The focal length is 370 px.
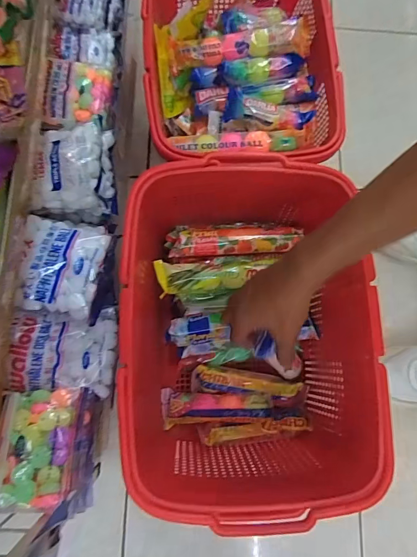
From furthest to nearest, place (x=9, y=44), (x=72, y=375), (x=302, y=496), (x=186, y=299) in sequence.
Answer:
(x=186, y=299), (x=72, y=375), (x=302, y=496), (x=9, y=44)

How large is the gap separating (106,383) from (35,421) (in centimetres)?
8.6

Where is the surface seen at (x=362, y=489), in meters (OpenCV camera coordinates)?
(0.161, 0.219, 0.382)

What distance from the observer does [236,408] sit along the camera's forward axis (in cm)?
54.2

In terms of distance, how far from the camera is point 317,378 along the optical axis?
1.850 feet

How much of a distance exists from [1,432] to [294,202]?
0.46 metres

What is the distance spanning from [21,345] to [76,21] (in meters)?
0.49

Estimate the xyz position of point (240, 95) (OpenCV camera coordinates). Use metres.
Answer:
(0.050, -0.284, 0.569)

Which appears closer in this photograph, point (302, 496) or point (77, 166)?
point (302, 496)

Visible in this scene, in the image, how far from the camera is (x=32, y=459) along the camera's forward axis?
379mm

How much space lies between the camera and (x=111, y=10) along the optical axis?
0.59 meters

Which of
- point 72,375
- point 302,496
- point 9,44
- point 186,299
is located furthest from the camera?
point 186,299

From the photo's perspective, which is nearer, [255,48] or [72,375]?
[72,375]

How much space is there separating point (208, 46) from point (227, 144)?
17.4 centimetres

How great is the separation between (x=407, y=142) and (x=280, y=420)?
659 millimetres

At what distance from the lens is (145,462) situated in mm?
550

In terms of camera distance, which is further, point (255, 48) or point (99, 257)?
point (255, 48)

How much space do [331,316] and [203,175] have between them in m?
0.26

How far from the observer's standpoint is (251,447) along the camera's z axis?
0.56 meters

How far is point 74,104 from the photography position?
1.625 ft

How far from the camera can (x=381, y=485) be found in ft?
1.25

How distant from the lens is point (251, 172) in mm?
458

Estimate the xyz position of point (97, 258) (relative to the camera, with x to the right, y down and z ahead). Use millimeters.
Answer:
(-135, -25, 445)
